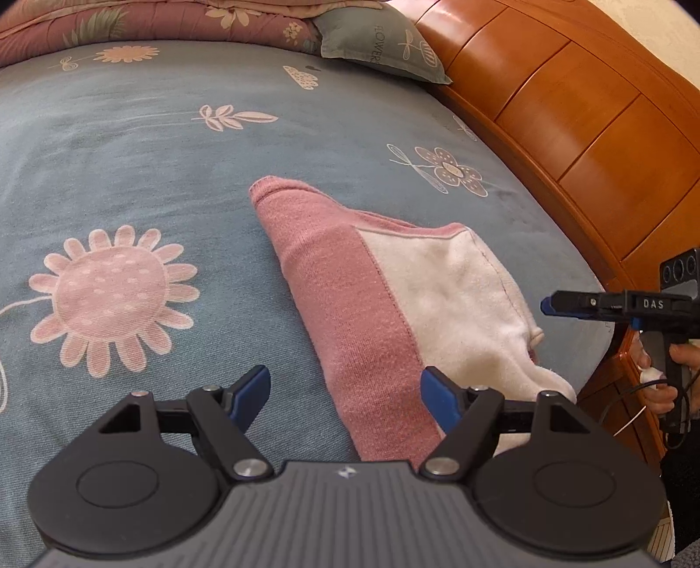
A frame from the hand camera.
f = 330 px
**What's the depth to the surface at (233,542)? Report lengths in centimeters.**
Close to 3.9 centimeters.

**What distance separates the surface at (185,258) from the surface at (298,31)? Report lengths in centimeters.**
The distance is about 80.0 centimeters.

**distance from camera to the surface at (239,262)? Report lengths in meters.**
Maybe 0.263 meters.

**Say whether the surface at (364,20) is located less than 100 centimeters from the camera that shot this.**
Yes

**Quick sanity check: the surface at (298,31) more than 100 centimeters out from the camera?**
No

